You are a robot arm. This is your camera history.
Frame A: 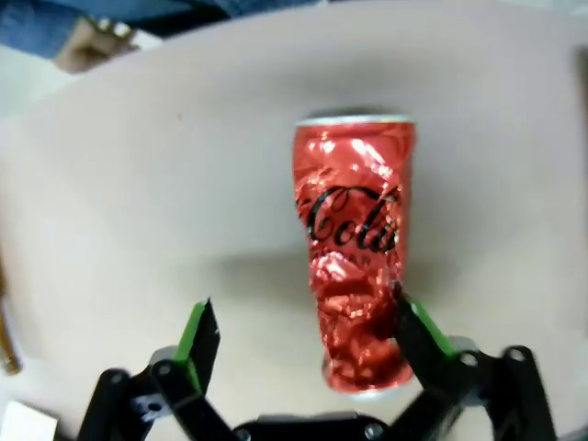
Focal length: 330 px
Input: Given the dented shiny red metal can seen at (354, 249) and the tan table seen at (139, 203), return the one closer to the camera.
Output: the dented shiny red metal can
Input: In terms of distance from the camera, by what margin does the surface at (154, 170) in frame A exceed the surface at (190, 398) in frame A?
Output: approx. 116 mm
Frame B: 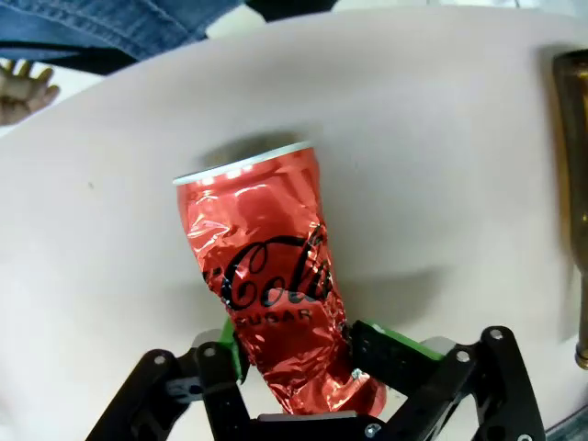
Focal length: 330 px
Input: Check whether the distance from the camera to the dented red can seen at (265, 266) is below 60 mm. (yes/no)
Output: no
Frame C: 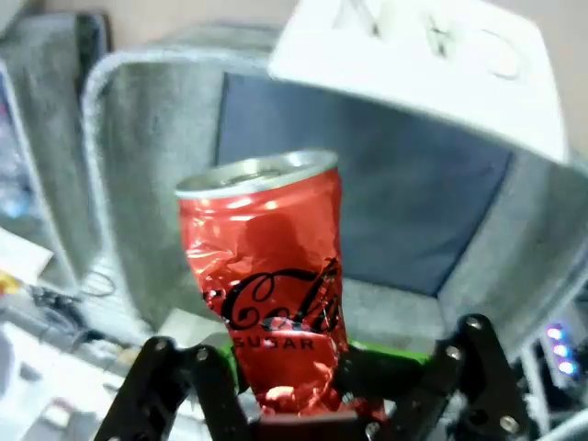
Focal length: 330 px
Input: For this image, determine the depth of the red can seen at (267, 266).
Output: approx. 102 mm
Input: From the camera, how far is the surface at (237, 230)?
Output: approx. 99 mm
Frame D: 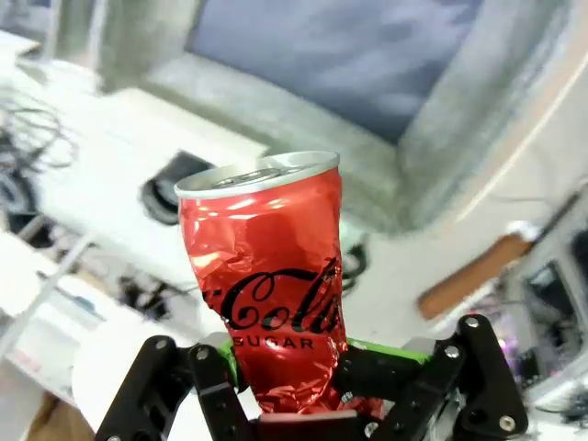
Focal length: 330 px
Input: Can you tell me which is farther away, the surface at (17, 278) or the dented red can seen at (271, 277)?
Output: the surface at (17, 278)
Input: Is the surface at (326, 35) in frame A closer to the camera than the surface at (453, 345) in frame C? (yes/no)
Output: no
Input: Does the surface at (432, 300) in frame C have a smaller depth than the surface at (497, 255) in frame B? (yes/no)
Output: no
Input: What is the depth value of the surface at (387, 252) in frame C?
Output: approx. 285 mm
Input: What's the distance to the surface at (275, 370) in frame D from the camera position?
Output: approx. 110 mm
